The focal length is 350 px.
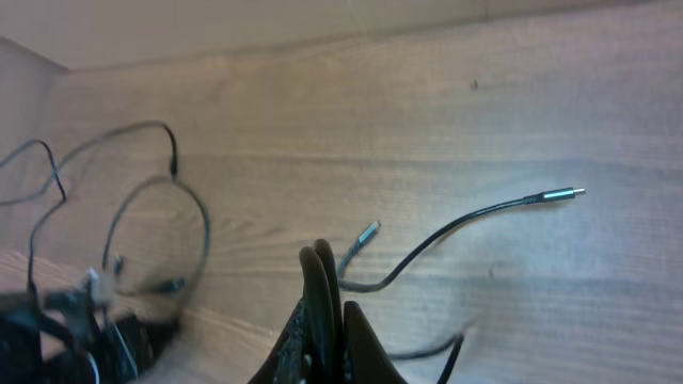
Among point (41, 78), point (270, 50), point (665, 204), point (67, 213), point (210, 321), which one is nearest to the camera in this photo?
point (665, 204)

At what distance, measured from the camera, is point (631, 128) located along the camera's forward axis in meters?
0.30

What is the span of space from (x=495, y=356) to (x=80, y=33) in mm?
741

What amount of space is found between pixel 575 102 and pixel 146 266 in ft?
1.88

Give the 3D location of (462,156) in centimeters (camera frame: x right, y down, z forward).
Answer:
(12.8, -3.5, 35.5)

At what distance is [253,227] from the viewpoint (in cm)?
44.4

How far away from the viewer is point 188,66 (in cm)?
57.1

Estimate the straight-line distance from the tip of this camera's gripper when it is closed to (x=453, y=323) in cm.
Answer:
27.0

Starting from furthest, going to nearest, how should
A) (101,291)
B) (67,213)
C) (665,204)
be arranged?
(67,213) > (101,291) > (665,204)

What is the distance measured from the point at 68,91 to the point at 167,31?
1.229 ft

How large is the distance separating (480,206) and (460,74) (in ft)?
0.48

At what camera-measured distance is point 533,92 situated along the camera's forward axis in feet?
1.11

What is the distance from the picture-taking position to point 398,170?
381 mm

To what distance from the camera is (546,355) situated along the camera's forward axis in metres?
0.29

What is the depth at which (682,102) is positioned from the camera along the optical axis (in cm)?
28.9

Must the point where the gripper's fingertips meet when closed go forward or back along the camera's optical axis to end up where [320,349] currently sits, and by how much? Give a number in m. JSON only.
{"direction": "back", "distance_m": 0.029}

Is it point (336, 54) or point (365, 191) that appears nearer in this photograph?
point (365, 191)

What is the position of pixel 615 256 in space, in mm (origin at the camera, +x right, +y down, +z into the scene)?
(230, 55, 285)

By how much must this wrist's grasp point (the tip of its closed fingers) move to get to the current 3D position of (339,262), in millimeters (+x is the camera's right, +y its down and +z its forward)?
(2, 46, 289)

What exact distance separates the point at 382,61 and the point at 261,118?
17.9 centimetres

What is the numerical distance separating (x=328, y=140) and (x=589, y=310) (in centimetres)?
30.9

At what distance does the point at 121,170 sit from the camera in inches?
23.05

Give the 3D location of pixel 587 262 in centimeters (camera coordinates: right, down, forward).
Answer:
(21.2, 6.2, 29.2)

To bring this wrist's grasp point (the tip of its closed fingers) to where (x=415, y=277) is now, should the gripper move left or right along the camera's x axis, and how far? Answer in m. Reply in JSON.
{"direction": "right", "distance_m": 0.078}

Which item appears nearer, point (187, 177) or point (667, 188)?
point (667, 188)

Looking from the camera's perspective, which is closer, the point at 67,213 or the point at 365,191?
the point at 365,191

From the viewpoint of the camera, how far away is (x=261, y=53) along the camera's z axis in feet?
1.66
